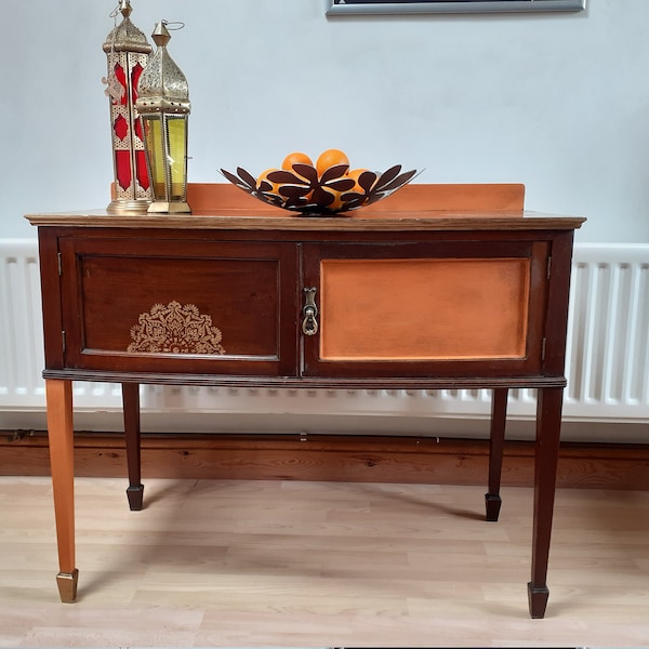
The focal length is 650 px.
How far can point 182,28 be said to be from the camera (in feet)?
5.12

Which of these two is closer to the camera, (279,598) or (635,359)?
(279,598)

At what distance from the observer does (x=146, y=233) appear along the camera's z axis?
1.06 meters

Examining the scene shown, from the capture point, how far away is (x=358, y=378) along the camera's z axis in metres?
1.09

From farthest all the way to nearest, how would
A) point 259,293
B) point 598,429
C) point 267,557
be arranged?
1. point 598,429
2. point 267,557
3. point 259,293

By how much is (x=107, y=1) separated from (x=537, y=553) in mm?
1548

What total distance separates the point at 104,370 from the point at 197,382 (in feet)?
0.55

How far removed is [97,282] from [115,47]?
437 mm

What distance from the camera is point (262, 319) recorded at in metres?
1.08

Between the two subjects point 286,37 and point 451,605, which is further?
point 286,37

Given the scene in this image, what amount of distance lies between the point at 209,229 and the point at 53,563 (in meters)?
0.81

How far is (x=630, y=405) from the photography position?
5.08 feet

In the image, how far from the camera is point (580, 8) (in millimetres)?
1510

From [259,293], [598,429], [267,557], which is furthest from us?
[598,429]

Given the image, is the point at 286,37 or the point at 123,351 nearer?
the point at 123,351

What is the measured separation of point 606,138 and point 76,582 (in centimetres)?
152

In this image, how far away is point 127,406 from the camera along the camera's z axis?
5.03 feet

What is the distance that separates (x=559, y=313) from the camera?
1.06 metres

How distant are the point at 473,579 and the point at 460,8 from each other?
1266mm

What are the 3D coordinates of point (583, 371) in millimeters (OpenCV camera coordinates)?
(616, 112, 1552)

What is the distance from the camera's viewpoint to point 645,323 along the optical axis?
1.52 m

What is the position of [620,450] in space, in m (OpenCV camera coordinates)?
(0.76, 0.32, 1.68)

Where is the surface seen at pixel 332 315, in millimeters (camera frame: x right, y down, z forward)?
(13, -15, 1067)
